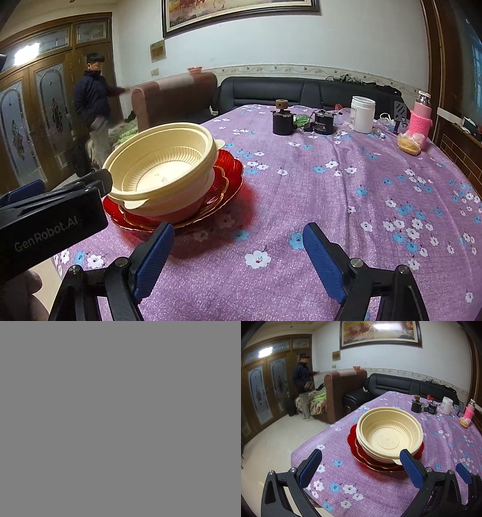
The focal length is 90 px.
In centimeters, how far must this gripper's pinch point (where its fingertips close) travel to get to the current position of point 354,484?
10.0

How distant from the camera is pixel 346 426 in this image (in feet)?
1.100

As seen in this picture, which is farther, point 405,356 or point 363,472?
point 405,356

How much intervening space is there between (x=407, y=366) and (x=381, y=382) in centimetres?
64.7

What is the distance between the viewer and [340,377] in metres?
1.280

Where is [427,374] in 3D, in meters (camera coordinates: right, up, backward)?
(1.252, 0.910, -1.230)

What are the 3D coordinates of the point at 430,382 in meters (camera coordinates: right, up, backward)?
(1.276, 0.738, -1.224)

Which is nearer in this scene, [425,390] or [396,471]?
[396,471]

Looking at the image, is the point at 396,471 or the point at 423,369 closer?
the point at 396,471

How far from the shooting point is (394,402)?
557 mm

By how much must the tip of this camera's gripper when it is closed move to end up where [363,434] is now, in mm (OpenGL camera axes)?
(6, 8, -74)

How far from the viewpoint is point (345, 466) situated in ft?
0.661

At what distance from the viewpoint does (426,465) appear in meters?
0.190

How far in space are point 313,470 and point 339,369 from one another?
8.714 ft

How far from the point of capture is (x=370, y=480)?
0.569 feet

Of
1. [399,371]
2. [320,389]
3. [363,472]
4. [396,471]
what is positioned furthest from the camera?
[320,389]

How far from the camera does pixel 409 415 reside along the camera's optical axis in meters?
0.214

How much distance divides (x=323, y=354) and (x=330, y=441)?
310.3 cm

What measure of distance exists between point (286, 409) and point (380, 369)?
114.70 inches

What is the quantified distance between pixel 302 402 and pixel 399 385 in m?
1.947

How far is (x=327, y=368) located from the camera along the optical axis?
2.382 meters

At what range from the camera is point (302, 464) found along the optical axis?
7.0cm

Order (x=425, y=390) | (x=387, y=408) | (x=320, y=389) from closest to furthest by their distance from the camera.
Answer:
(x=387, y=408)
(x=425, y=390)
(x=320, y=389)

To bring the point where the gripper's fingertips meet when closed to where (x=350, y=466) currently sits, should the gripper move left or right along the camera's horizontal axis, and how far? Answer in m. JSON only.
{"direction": "left", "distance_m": 0.024}

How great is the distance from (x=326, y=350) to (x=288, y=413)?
2.223 meters

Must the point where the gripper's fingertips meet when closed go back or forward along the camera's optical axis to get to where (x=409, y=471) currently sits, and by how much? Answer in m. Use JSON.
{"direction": "back", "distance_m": 0.052}

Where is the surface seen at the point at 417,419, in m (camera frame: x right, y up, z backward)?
(0.273, 0.015, -0.389)
